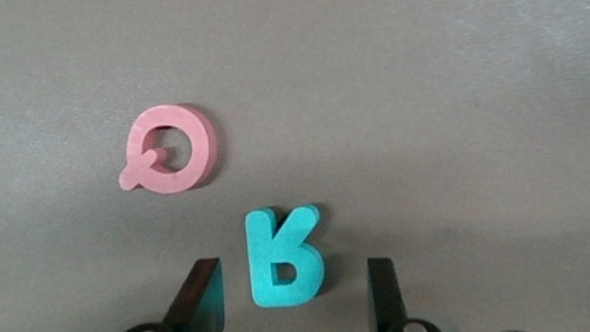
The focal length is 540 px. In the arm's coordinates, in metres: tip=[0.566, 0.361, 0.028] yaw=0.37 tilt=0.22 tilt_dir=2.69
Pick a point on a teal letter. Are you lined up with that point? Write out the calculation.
Teal letter: at (272, 248)
Where the gripper would land: (307, 262)
Error right in the picture ≈ -0.012 m
Error up in the picture ≈ 0.005 m
Picture right, in the arm's axes = (cos(yaw), sin(yaw)) = (cos(0.37), sin(0.37)) = (0.932, 0.362)
Picture up, in the arm's axes = (-sin(yaw), cos(yaw)) = (-0.362, 0.932)
Move = error right × picture right + error up × picture up = -0.012 × (0.932, 0.362) + 0.005 × (-0.362, 0.932) = (-0.013, 0.000) m
New position = tip + move = (0.566, 0.361) + (-0.013, 0.000) = (0.553, 0.361) m
Distance to move = √((-0.013)² + 0.000²) = 0.013 m
Lined up (within 0.02 m)? 0.013 < 0.02, so yes
